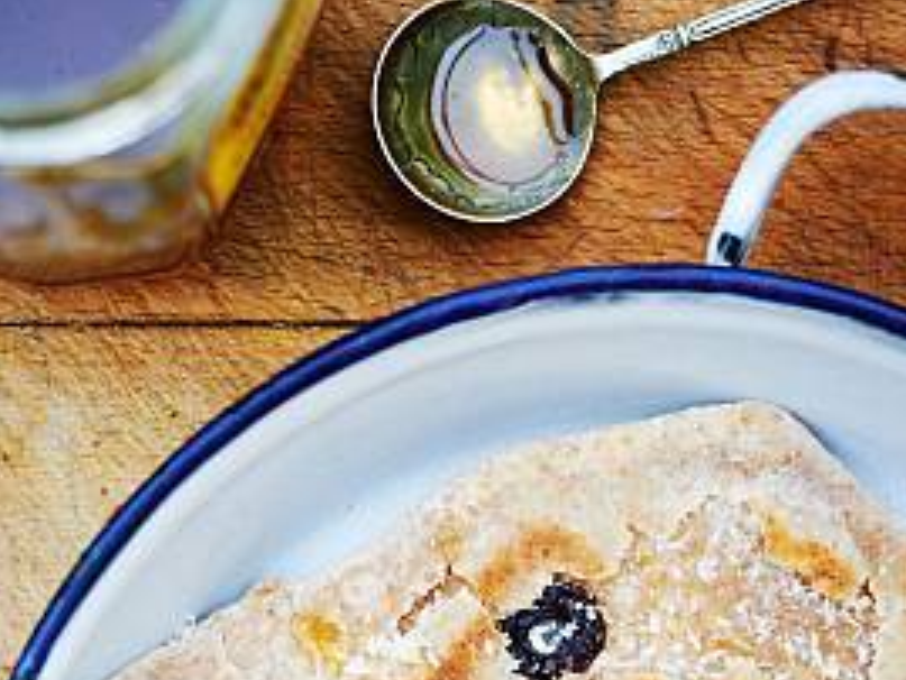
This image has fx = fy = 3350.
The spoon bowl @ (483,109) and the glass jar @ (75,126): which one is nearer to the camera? The glass jar
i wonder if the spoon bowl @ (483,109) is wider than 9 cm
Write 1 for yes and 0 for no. 0
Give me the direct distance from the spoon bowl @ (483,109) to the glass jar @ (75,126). Around 0.108 m
